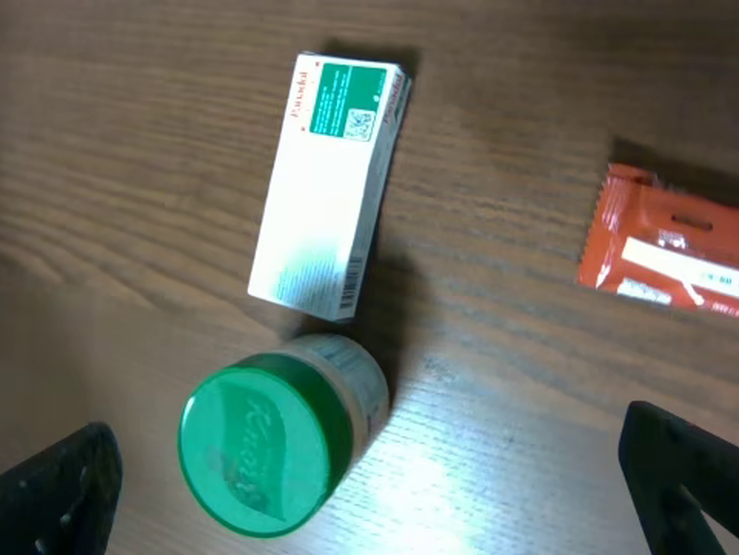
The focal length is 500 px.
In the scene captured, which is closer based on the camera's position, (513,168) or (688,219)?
(688,219)

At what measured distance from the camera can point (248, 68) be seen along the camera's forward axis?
269mm

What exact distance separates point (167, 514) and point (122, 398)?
76mm

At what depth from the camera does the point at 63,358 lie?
1.050 ft

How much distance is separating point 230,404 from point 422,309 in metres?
0.104

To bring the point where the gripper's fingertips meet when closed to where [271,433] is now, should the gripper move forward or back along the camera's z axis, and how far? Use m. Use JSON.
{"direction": "forward", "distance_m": 0.087}

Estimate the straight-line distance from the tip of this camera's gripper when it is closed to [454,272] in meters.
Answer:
0.157

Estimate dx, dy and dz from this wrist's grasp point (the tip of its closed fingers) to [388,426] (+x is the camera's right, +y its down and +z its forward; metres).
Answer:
(0.012, 0.041, 0.161)

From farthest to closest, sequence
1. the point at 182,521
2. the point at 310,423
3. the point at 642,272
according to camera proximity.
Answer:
1. the point at 182,521
2. the point at 642,272
3. the point at 310,423

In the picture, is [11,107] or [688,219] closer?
[688,219]

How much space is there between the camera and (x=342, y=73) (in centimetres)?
22.9

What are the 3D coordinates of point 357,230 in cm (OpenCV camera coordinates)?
(-0.5, -2.1, 22.9)

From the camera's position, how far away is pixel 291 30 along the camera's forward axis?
260mm

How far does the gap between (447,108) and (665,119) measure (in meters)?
0.093

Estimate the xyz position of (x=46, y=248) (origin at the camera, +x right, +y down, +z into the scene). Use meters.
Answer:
(-0.211, -0.019, 0.319)

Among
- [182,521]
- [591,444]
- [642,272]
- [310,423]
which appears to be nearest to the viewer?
[310,423]

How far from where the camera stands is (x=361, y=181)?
224mm

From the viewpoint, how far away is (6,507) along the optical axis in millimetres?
65

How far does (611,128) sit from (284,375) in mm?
173

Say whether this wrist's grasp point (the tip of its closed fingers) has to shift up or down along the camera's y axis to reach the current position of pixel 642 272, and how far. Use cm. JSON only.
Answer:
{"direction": "up", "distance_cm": 3.7}

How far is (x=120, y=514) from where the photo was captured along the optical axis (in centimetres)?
31.3

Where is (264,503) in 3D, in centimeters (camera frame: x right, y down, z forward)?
(-3.9, 8.4, 18.4)

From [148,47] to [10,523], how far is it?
0.952ft

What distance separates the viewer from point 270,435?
182mm

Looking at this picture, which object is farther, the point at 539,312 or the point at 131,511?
the point at 131,511

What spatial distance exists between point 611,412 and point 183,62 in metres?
0.286

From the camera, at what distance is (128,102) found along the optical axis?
0.293 meters
